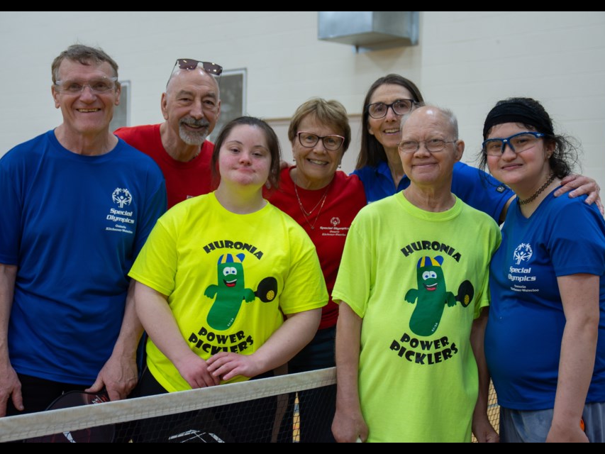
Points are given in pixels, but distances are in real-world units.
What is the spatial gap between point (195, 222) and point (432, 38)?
256 inches

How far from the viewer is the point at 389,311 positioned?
2.18 m

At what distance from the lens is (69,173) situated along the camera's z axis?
242cm

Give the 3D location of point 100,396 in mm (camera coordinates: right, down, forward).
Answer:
(-780, 652, 2386)

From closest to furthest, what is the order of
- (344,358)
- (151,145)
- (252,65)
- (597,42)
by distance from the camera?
(344,358) < (151,145) < (597,42) < (252,65)

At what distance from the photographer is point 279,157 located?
2569 mm

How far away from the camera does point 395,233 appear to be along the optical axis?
87.8 inches

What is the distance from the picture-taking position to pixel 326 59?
29.6 ft

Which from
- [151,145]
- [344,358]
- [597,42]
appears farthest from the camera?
[597,42]

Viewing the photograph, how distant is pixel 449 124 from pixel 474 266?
0.53 metres

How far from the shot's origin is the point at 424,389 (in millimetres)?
2137

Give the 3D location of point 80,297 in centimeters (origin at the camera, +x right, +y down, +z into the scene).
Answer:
(-87, 28, 241)

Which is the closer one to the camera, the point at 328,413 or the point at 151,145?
the point at 328,413

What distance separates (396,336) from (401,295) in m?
0.14

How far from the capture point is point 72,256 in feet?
7.84

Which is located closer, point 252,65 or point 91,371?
point 91,371

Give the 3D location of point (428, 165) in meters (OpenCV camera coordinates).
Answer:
(0.45, -0.22, 2.25)

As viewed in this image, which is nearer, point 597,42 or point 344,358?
point 344,358

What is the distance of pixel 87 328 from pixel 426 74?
6602mm

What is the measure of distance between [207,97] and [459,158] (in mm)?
1336

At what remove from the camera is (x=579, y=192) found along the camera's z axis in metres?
2.16

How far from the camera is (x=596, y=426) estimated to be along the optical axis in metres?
2.14

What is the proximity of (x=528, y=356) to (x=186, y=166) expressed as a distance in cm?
178
